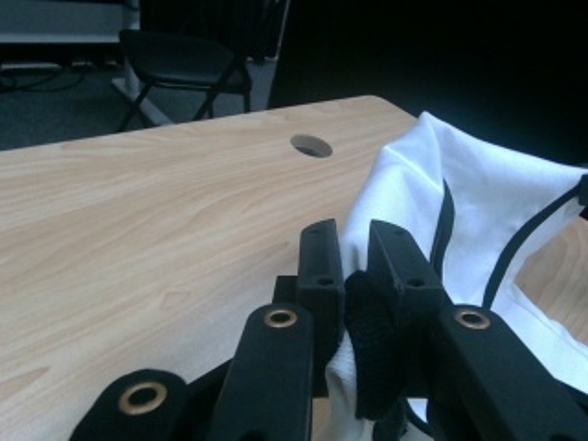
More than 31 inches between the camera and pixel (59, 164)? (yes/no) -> no
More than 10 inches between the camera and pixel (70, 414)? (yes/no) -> no
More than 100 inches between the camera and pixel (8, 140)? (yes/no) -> no
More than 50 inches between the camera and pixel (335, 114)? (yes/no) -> no
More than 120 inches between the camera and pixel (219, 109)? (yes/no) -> no
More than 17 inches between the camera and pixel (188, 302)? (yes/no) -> no
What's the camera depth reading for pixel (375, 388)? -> 3.1 inches
